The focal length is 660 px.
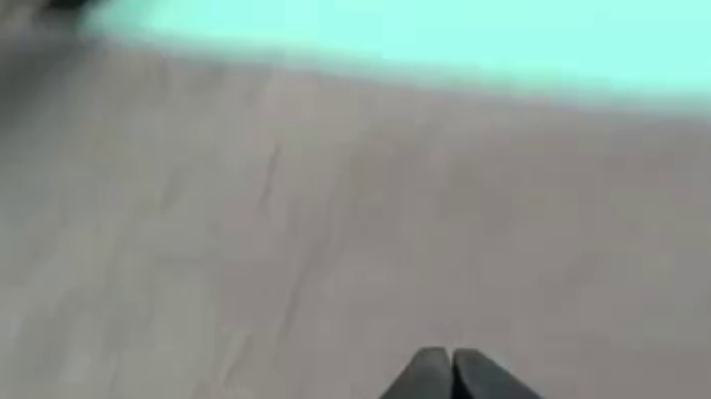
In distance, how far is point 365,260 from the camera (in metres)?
0.205

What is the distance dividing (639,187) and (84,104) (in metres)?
0.206

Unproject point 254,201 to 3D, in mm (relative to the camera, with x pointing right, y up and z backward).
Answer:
(-34, -1, -226)

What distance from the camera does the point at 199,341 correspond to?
0.683ft

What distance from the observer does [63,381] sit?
0.701ft

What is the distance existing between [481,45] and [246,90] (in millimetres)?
86

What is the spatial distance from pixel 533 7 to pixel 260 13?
105 millimetres

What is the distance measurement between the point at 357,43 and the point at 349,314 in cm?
10.5

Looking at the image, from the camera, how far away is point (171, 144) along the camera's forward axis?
0.245m

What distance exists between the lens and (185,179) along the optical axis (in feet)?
0.778

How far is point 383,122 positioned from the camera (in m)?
0.227

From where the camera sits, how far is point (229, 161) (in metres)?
0.236

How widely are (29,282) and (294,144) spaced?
10.6 centimetres

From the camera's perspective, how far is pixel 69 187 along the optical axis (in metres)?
0.249

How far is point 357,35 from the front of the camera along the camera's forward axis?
0.250 meters

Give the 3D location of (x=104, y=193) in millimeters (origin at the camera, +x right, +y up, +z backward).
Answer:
(-91, 2, -244)

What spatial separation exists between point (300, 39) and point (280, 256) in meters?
0.089

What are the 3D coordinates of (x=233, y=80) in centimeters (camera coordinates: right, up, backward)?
(-4.5, 4.4, -25.2)
